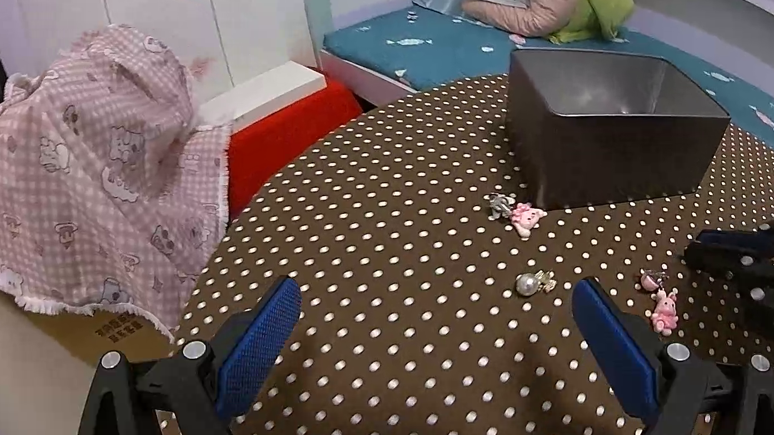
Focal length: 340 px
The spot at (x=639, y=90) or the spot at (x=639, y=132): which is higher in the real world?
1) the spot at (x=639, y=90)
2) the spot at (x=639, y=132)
2) the spot at (x=639, y=132)
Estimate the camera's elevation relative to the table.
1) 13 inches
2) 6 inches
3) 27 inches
2) 6 inches
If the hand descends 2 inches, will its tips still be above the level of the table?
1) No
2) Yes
1) No
